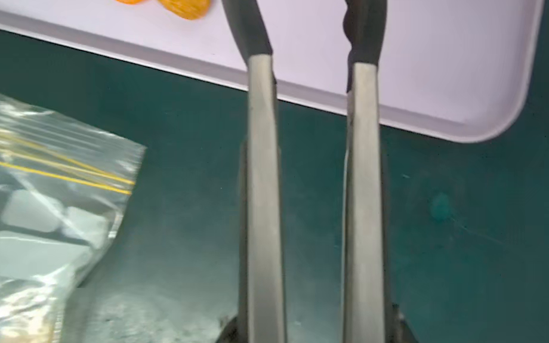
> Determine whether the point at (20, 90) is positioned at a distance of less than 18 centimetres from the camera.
no
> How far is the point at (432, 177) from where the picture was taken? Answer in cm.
23.1 centimetres
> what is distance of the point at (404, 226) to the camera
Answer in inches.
9.2 inches
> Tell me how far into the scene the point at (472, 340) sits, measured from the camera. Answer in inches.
9.1 inches
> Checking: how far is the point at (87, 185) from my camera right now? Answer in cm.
25.3 centimetres
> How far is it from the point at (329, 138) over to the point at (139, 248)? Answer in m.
0.129 metres
